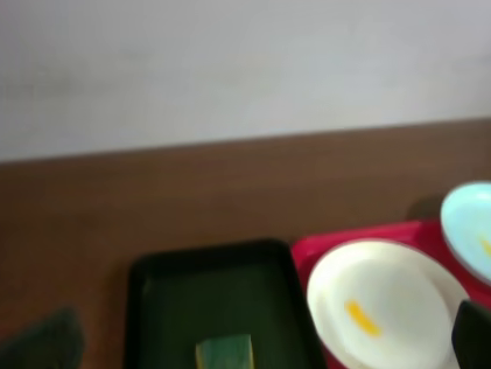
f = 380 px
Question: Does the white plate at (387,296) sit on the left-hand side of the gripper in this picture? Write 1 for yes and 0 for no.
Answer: 0

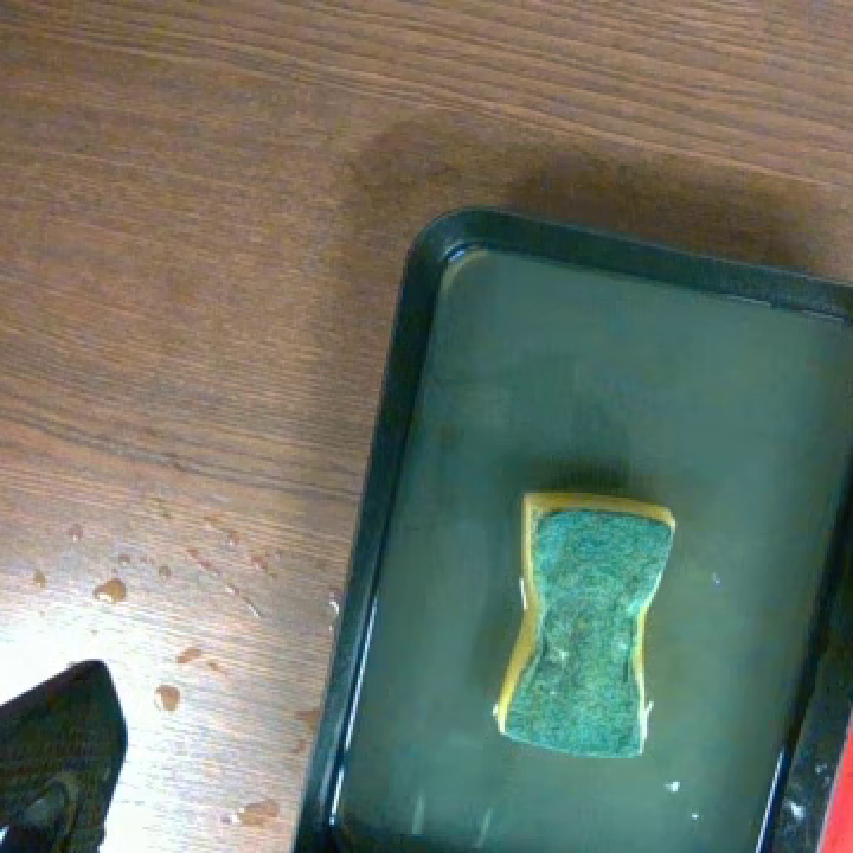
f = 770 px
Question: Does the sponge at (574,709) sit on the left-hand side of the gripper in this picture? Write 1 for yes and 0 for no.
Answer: 0

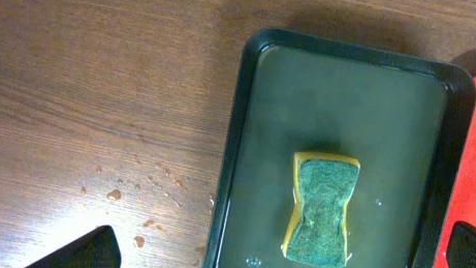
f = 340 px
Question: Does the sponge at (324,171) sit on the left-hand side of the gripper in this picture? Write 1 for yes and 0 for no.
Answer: 0

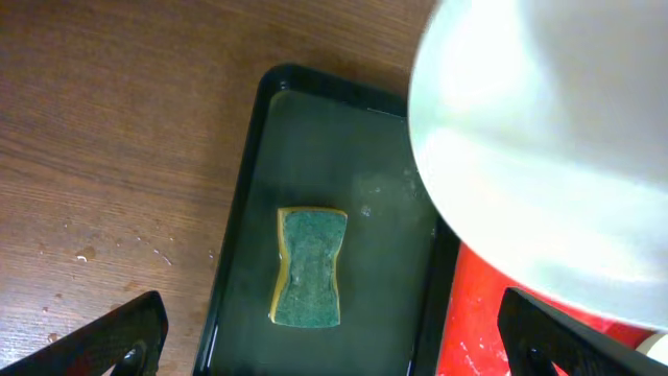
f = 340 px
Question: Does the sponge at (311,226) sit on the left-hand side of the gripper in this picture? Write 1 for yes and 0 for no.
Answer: 1

